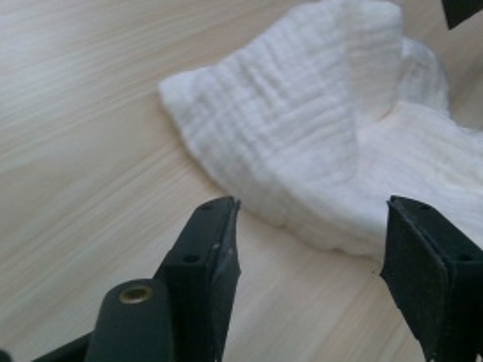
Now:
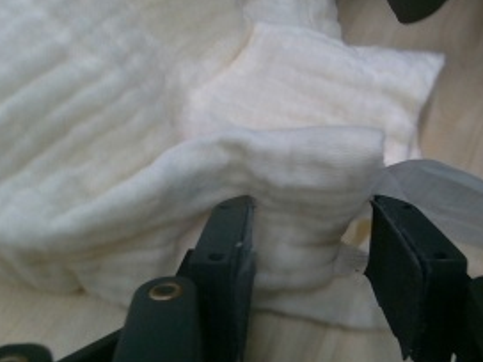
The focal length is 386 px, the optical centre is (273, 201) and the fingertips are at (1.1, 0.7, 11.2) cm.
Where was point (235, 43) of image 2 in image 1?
[386, 108]
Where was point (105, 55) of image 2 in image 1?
[338, 98]
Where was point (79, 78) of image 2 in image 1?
[327, 106]
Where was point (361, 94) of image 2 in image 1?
[464, 153]
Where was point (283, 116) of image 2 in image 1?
[411, 157]
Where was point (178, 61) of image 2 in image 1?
[355, 111]
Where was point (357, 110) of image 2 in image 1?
[460, 162]
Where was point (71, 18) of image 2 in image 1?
[327, 77]
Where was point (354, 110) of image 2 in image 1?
[458, 162]
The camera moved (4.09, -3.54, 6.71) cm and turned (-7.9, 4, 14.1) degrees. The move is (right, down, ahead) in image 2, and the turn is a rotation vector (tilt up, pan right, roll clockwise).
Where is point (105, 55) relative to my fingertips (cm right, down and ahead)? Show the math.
Match in image 1: (338, 98)
Lens distortion: small
With the camera's turn undone = (338, 98) rotated by (7.9, -4, -14.1) degrees = (279, 30)
Disparity in x = 279 - 105 = 174 px
Pixels from centre = 279 - 273 = 6 px
Depth = (focal length * move right - pixels from centre * move ahead) / disparity = (386 * 4.09 - 6 * 6.71) / 174 = (1578.74 - 40.26) / 174 = 1538.48 / 174 = 8.8 cm
Right of the camera = (x - centre x) * depth / focal length = (105 - 273) * 8.8 / 386 = -3.8 cm
Down from the camera = (y - centre y) * depth / focal length = (55 - 201) * 8.8 / 386 = -3.3 cm
From the fingertips = (right, down, depth) - fingertips = (-3.8, -3.3, 8.8) - (1.1, 0.7, 11.2) = (-4.9, -4.0, -2.4) cm
Would the fingertips close on that exact spot? no
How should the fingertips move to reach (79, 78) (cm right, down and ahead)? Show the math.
Match in image 1: (327, 106)
Lens distortion: small
With the camera's turn undone = (327, 106) rotated by (7.9, -4, -14.1) degrees = (269, 41)
Disparity in x = 269 - 79 = 190 px
Pixels from centre = 269 - 273 = -4 px
Depth = (focal length * move right - pixels from centre * move ahead) / disparity = (386 * 4.09 - (-4) * 6.71) / 190 = (1578.74 - (-26.84)) / 190 = 1605.58 / 190 = 8.5 cm
Right of the camera = (x - centre x) * depth / focal length = (79 - 273) * 8.5 / 386 = -4.3 cm
Down from the camera = (y - centre y) * depth / focal length = (78 - 201) * 8.5 / 386 = -2.7 cm
From the fingertips = (right, down, depth) - fingertips = (-4.3, -2.7, 8.5) - (1.1, 0.7, 11.2) = (-5.4, -3.4, -2.7) cm
Would the fingertips close on that exact spot? no
